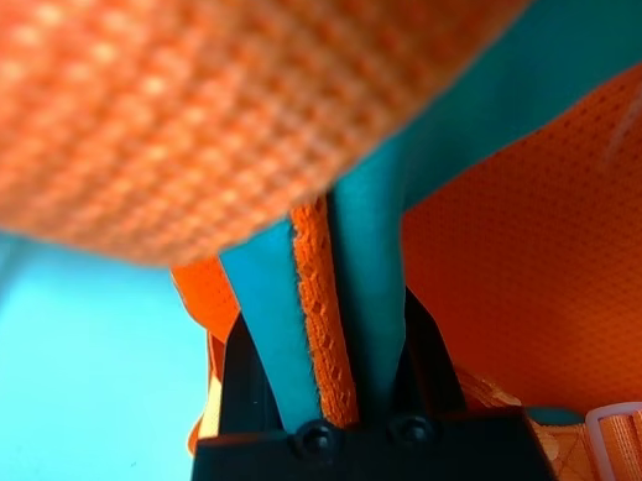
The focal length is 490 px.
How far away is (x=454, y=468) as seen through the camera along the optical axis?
0.226ft

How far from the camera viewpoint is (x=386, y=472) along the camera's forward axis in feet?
0.226

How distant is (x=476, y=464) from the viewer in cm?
6.9

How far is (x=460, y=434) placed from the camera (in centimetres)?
7.3

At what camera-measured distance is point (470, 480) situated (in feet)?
0.221

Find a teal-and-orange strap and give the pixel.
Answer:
[338,297]
